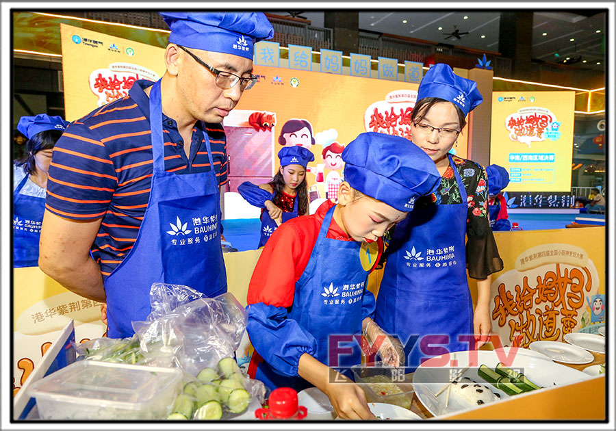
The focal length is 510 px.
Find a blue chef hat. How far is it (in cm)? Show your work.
Pixel: (219, 31)
Endpoints: (170, 28), (272, 35)
Size in the image = sqrt((272 - 170)^2 + (35 - 28)^2) = 102 px
True size ≈ 24.8 cm
Distance from the camera = focal length * true size / size in the image = 510 * 24.8 / 102 = 124.0 cm
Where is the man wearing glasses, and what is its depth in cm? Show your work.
Pixel: (151, 176)
Endpoints: (94, 299), (228, 14)
Size in the image = sqrt((228 - 94)^2 + (299 - 14)^2) = 315 px
True size ≈ 77.4 cm
Distance from the camera = focal length * true size / size in the image = 510 * 77.4 / 315 = 125.3 cm
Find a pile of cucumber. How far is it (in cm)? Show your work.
Pixel: (213, 393)
Endpoints: (167, 418), (244, 377)
Size in the image = sqrt((244 - 167)^2 + (418 - 377)^2) = 87 px
True size ≈ 16.1 cm
Distance from the camera = focal length * true size / size in the image = 510 * 16.1 / 87 = 94.4 cm
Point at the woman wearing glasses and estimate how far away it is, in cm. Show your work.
Pixel: (441, 236)
Endpoints: (434, 355), (451, 70)
Size in the image = sqrt((451 - 434)^2 + (355 - 70)^2) = 286 px
True size ≈ 91.5 cm
Distance from the camera = focal length * true size / size in the image = 510 * 91.5 / 286 = 163.2 cm
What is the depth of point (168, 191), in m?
1.248
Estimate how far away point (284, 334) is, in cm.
112.7
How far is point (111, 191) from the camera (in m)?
1.220
